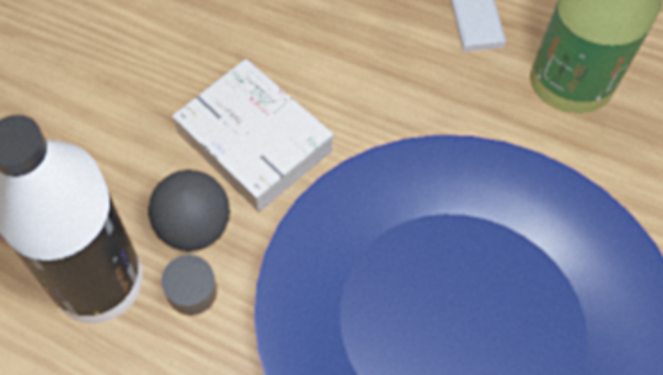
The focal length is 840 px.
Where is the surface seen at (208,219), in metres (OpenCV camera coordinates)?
(-0.080, 0.021, 0.546)

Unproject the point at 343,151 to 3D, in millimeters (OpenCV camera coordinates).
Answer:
(8, -26, 625)

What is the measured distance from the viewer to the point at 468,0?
674 millimetres

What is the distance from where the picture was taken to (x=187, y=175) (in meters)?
0.553

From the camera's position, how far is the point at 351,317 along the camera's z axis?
564 millimetres

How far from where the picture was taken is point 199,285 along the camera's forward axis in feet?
1.810

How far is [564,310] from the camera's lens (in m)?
0.572

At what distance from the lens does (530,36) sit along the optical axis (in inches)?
26.53

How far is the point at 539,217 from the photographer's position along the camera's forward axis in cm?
59.6

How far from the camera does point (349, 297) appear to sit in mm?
570
